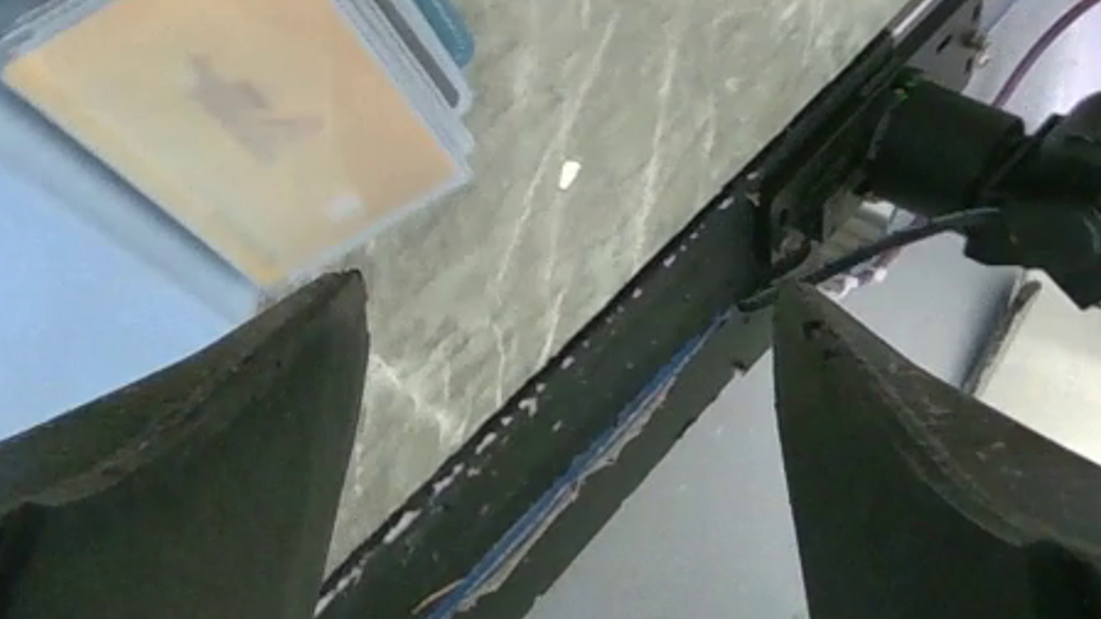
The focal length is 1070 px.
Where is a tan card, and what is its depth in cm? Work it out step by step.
Position in the image: (217, 82)
Endpoints: (142, 187), (353, 27)
Apparent span = sqrt((353 - 142)^2 + (187 - 27)^2) = 265 px
Actual span: about 5.3 cm
Distance from the camera = focal length * actual span / apparent span = 1070 * 5.3 / 265 = 21.4 cm
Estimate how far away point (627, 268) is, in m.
0.405
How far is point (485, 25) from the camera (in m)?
0.292
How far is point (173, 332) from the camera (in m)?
0.227
